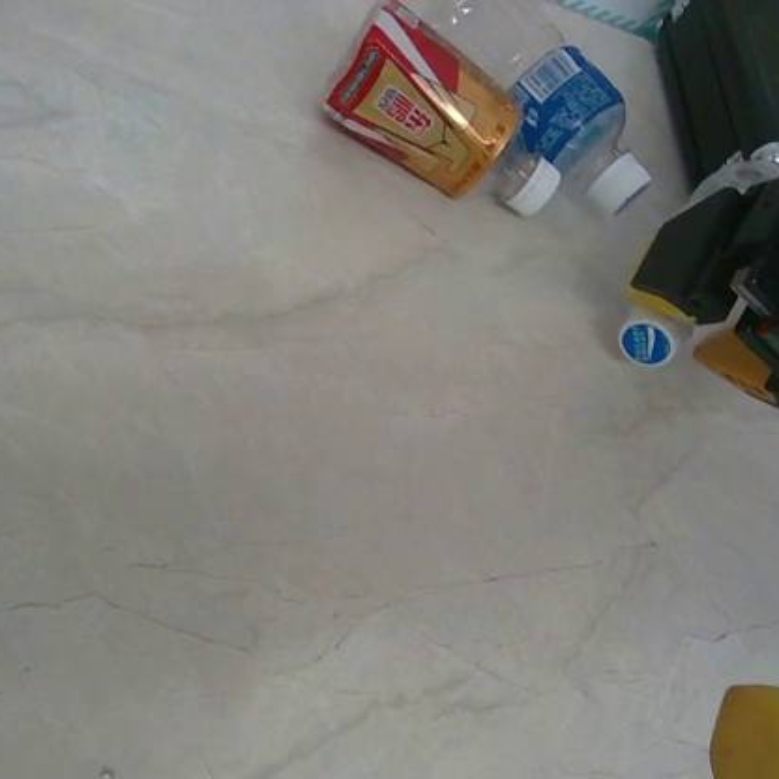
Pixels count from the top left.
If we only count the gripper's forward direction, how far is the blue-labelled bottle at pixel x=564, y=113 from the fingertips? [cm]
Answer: 37.0cm.
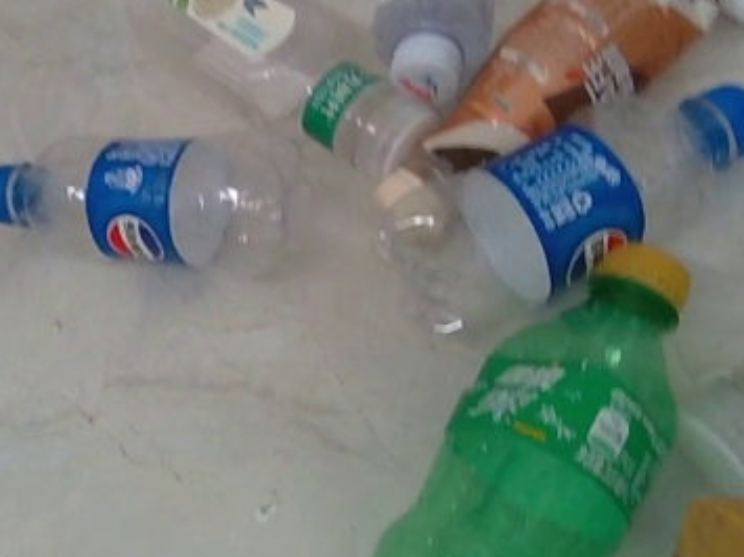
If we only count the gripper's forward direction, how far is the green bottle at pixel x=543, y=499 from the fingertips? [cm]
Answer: 11.1cm.
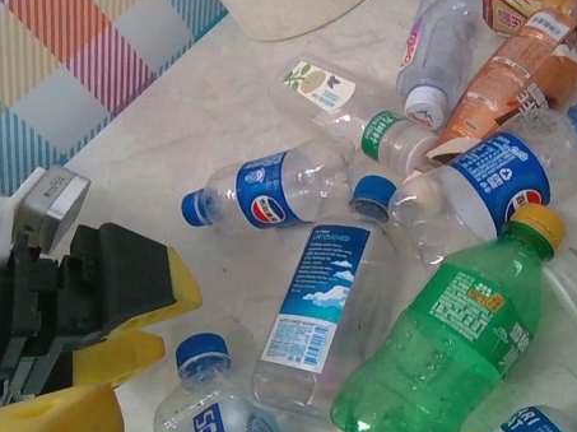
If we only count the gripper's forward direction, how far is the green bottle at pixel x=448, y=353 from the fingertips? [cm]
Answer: 11.5cm.
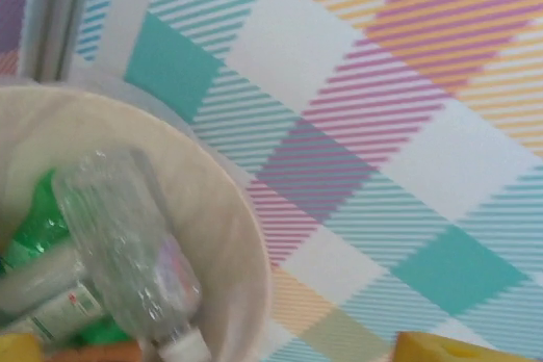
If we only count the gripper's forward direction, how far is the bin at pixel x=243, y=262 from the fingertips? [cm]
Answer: 19.9cm.
